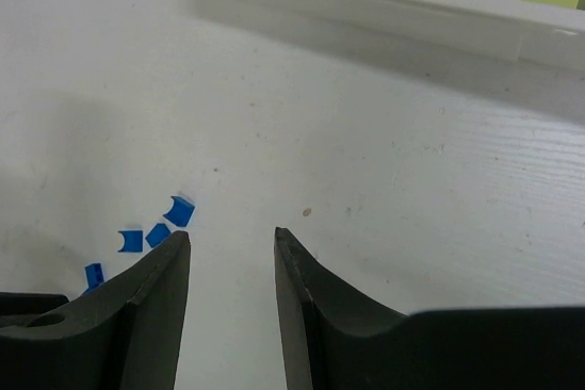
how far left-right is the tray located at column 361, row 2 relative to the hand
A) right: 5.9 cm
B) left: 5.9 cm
A
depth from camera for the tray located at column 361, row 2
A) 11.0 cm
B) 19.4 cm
B
